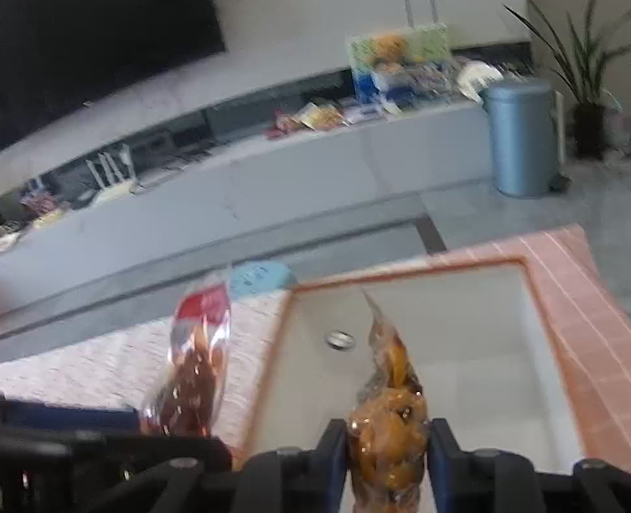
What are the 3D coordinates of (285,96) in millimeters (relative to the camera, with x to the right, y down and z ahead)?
(-137, -655, 1921)

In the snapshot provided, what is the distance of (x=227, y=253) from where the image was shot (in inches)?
71.99

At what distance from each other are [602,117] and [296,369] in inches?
72.48

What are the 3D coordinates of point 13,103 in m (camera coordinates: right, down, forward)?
(-1.326, -0.694, 1.731)

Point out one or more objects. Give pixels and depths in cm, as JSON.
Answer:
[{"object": "meat pack", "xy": [195, 372], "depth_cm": 18.9}]

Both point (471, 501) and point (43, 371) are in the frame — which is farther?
point (43, 371)

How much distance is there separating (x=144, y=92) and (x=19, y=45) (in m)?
0.632

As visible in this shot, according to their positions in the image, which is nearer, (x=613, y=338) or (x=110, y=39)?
(x=613, y=338)

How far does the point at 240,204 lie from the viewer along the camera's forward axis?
1.847 meters

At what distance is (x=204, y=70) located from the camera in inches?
72.03

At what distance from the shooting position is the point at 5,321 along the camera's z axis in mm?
1986

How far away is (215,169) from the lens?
1.780 m

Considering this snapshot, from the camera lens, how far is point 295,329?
1.407 feet

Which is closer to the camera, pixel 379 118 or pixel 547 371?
pixel 547 371

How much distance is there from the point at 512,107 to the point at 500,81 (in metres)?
0.140

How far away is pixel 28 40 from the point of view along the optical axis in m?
1.606

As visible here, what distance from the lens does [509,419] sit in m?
0.386

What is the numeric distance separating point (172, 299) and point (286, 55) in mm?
1022
